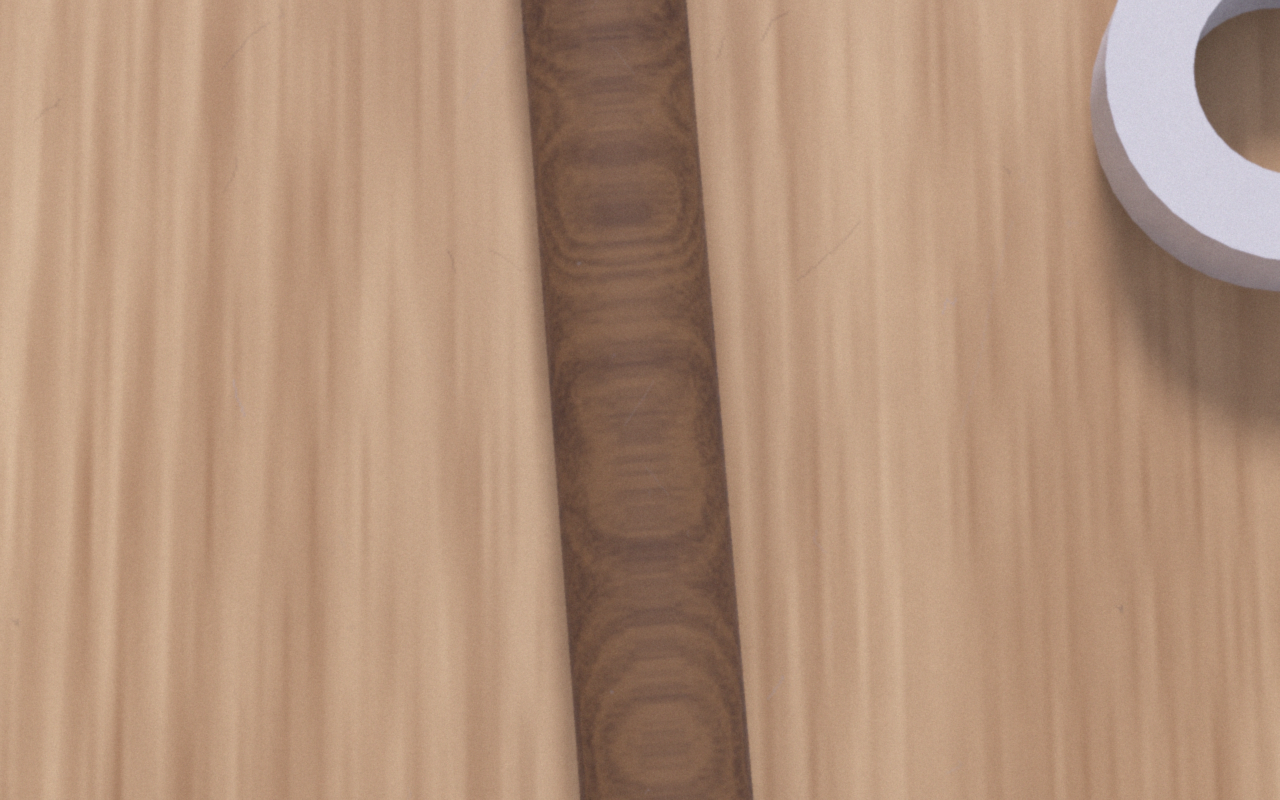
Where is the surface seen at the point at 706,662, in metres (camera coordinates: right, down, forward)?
(0.009, 0.037, 0.508)

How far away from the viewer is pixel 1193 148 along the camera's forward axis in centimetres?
52.8

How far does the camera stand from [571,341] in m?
0.52

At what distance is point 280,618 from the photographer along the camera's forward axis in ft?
1.75

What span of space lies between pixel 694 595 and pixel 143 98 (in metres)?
0.12

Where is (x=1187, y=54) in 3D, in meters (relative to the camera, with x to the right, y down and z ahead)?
(0.082, -0.051, 0.530)

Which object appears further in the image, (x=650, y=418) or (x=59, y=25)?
(x=59, y=25)

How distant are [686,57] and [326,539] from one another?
0.296 ft

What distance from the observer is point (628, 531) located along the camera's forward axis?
510 millimetres

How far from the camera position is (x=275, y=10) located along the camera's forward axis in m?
0.55

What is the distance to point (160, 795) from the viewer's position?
1.733 feet

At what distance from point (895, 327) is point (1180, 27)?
62 millimetres

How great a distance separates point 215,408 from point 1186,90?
0.503ft

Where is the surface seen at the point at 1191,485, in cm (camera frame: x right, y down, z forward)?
(8.3, 1.3, 53.7)

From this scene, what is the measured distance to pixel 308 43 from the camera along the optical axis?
1.808 feet

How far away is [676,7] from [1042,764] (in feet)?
0.41

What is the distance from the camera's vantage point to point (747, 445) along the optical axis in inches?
21.20

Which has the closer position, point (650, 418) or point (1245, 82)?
point (650, 418)

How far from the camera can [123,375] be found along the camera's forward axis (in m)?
0.54

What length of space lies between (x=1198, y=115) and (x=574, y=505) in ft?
0.36
